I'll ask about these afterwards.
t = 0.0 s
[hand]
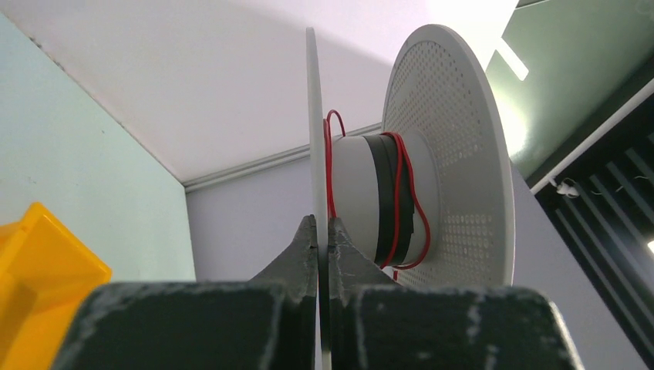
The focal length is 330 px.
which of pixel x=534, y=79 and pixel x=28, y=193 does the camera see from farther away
pixel x=534, y=79
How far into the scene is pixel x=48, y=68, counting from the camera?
0.51 m
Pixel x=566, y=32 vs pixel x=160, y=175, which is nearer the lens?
pixel x=160, y=175
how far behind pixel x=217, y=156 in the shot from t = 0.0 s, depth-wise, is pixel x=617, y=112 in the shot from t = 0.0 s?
0.66 m
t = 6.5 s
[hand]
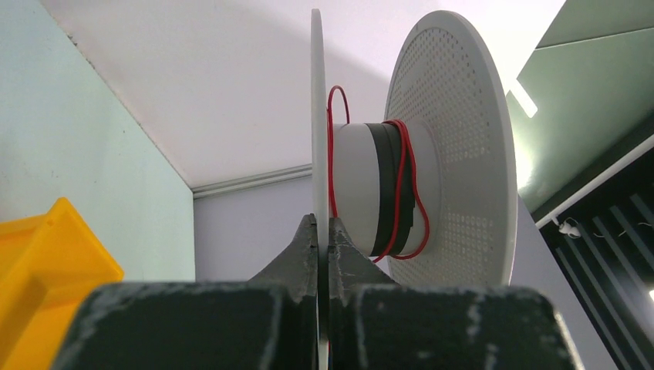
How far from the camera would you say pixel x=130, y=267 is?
0.54 m
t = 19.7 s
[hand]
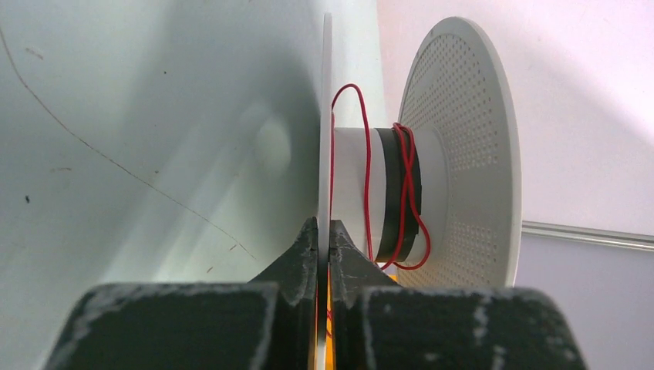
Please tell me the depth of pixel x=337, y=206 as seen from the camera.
0.17 m
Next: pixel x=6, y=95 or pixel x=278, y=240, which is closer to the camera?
pixel x=6, y=95
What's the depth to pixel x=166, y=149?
0.13 m
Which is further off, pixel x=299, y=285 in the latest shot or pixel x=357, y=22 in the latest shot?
pixel x=357, y=22 in the latest shot
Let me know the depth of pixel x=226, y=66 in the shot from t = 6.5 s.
0.65 m
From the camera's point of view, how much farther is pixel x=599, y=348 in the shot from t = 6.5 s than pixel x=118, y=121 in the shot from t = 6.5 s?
0.17 m
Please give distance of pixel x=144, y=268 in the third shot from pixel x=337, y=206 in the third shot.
0.09 m
